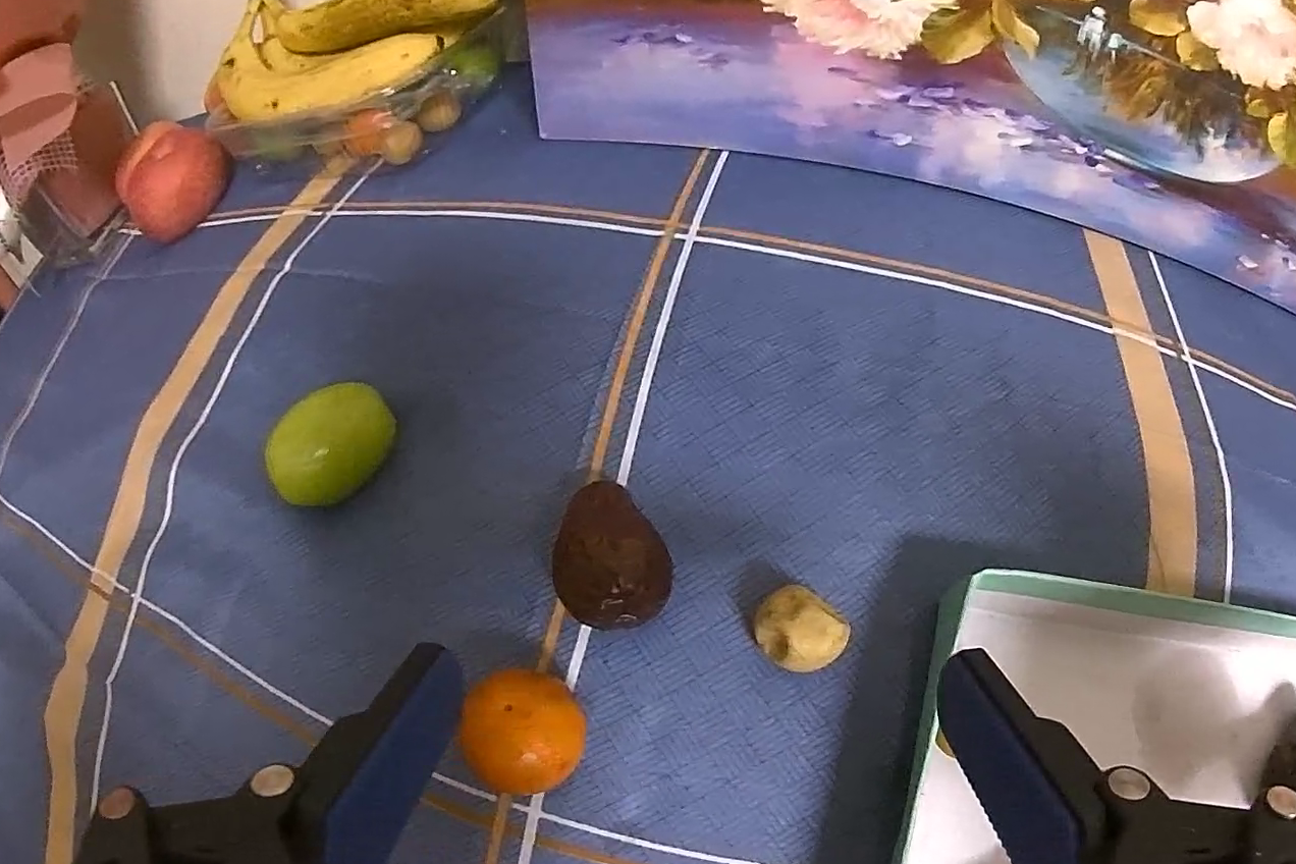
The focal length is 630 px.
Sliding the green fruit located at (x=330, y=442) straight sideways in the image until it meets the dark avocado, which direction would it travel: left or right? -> right
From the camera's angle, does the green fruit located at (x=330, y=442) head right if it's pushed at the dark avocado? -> yes
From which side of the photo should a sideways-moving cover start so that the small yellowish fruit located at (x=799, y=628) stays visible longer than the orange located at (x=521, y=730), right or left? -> left
